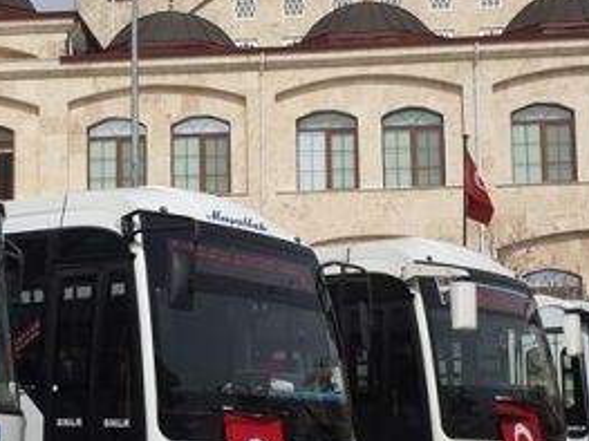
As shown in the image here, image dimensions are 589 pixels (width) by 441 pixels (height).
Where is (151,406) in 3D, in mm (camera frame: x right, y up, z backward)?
(-908, -1177, -10168)

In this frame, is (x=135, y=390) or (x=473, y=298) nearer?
(x=135, y=390)

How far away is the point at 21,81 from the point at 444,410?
28.5 metres

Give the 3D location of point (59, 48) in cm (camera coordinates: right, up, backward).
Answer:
(-600, 440, -4087)

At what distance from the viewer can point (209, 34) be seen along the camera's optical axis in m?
41.4

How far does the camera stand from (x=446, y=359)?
1368 cm

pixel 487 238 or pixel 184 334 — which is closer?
pixel 184 334

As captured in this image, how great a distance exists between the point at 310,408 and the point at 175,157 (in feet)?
94.9

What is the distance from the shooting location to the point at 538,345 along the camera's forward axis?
1484cm

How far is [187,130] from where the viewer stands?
40.0m

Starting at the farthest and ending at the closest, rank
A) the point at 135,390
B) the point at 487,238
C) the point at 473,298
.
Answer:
the point at 487,238, the point at 473,298, the point at 135,390

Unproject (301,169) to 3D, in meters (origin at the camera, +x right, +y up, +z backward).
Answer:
(0.16, 1.26, -39.45)

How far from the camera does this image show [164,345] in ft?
33.9

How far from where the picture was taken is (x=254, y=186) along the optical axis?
39.2m

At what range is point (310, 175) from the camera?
39425 mm

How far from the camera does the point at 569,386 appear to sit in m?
17.6

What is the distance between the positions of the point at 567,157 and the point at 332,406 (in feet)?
93.9

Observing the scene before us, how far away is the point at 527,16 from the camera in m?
41.4

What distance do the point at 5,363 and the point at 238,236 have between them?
8.02 ft

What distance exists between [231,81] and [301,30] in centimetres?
565

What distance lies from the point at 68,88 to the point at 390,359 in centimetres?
2751

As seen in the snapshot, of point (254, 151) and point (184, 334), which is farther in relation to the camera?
point (254, 151)

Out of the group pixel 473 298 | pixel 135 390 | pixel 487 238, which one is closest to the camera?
pixel 135 390
